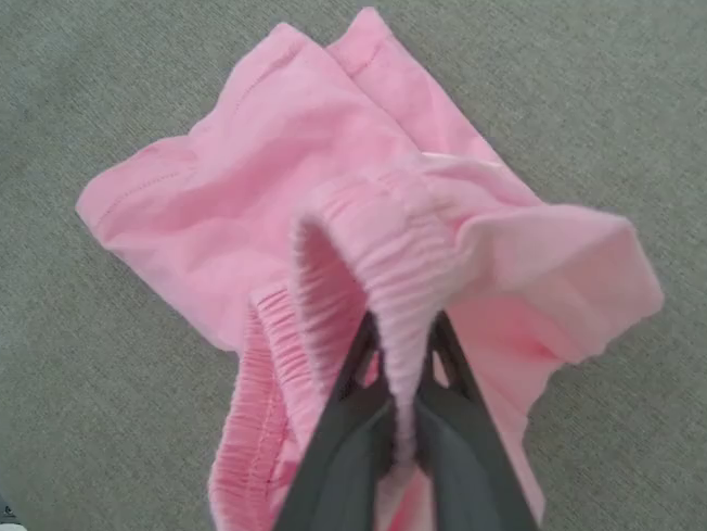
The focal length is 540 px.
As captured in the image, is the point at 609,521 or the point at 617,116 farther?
the point at 617,116

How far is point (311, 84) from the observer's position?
0.239 metres

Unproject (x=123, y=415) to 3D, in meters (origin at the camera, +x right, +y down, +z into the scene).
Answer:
(-0.106, 0.069, 0.259)

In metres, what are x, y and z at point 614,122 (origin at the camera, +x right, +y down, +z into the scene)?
(0.124, -0.068, 0.243)

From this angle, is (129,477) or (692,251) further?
(129,477)

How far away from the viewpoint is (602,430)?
0.215 m

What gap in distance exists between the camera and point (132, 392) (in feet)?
0.846

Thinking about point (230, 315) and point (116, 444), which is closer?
point (230, 315)

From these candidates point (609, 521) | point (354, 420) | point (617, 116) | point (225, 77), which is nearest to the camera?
point (354, 420)

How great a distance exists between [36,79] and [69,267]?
0.106 meters

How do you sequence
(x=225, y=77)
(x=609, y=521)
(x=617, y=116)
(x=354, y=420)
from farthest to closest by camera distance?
(x=225, y=77) → (x=617, y=116) → (x=609, y=521) → (x=354, y=420)

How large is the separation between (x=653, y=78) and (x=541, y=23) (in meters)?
0.062

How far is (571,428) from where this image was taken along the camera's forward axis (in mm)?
217

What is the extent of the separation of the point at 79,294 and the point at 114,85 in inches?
4.21

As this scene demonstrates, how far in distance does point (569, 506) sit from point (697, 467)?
0.055 m

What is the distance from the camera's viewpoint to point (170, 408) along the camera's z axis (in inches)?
9.92

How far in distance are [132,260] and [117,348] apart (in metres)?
0.052

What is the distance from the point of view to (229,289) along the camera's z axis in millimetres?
227

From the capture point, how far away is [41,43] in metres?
0.297

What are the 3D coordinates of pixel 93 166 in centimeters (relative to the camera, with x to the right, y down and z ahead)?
(-12.8, -4.9, 27.7)

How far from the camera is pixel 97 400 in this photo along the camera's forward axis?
0.264 m

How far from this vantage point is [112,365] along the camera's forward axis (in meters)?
0.262
